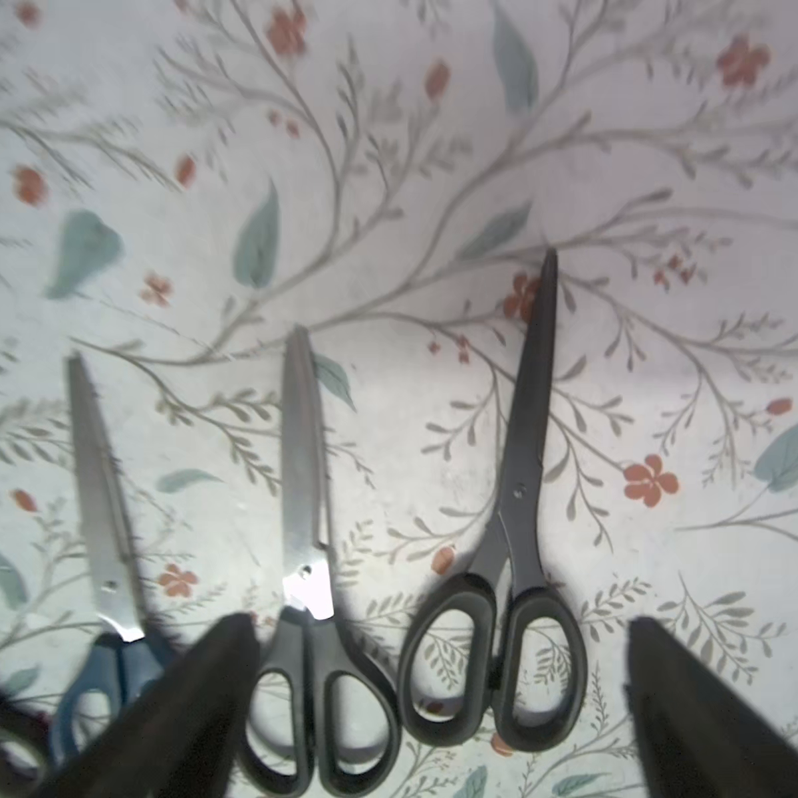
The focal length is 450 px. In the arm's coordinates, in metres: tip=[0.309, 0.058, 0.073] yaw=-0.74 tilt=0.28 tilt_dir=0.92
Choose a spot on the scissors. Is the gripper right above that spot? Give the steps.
Scissors: at (315, 655)
Going straight down, the gripper lands at: (443, 500)
Gap right in the image ≈ -0.047 m
Gap up in the image ≈ -0.055 m
Image right, in the arm's axes = (cos(yaw), sin(yaw)) = (cos(-0.74), sin(-0.74)) = (0.738, -0.674)
Image up, in the arm's axes = (-sin(yaw), cos(yaw)) = (0.674, 0.738)
Move = gap right * image right + gap up * image up = -0.047 * (0.738, -0.674) + (-0.055) * (0.674, 0.738) = (-0.072, -0.009) m
Target = tip + move = (0.309, 0.058) + (-0.072, -0.009) = (0.237, 0.049) m
Length of the move = sqrt((-0.072)^2 + (-0.009)^2) = 0.073 m
Lined up (within 0.02 m)? 0.073 >= 0.02, so no
